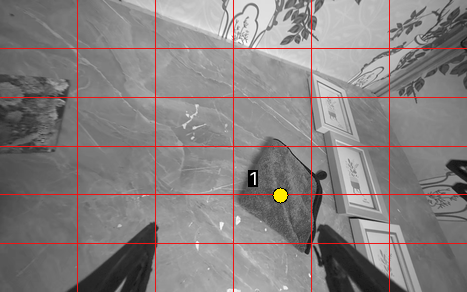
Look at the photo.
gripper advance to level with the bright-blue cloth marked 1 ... 0.162 metres
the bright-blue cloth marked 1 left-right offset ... right by 0.086 metres
